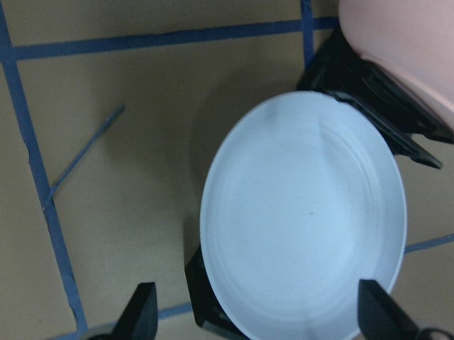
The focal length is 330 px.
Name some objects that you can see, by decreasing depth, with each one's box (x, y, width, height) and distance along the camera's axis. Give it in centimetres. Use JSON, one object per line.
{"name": "white oval plate", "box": [201, 91, 205, 249], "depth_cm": 26.1}
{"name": "pink bowl", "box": [339, 0, 115, 132], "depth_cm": 20.0}

